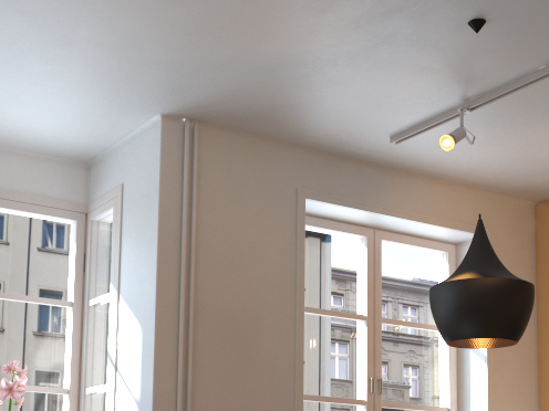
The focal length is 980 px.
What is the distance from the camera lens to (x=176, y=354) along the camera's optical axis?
199 inches

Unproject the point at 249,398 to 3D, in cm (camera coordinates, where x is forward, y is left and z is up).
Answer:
(523, 13, -104)

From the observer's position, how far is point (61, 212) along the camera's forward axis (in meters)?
5.90

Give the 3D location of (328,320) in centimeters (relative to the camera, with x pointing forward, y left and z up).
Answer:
(5470, -300, -641)

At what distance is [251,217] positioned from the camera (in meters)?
5.53

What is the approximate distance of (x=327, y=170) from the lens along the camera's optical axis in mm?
5915

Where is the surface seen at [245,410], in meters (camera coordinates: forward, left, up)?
(5.20, 0.15, -1.10)

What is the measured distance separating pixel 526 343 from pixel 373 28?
294cm

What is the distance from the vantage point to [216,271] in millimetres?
5307

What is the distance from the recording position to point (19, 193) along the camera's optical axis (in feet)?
18.9

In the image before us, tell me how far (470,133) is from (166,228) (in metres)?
1.63

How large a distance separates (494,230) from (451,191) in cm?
42

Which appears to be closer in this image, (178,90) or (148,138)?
(178,90)

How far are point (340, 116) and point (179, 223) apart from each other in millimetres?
1022

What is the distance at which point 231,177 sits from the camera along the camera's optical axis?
18.1 feet

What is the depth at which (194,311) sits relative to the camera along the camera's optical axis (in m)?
5.13

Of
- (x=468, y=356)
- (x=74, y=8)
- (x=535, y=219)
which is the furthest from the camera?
(x=535, y=219)

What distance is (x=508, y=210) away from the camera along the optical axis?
6721mm

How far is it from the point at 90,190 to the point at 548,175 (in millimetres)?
2820

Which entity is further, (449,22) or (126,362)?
(126,362)

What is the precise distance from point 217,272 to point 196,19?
1.49 meters

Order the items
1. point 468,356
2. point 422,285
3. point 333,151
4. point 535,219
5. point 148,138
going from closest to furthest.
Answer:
1. point 148,138
2. point 333,151
3. point 468,356
4. point 535,219
5. point 422,285

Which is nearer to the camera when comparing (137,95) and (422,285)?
(137,95)
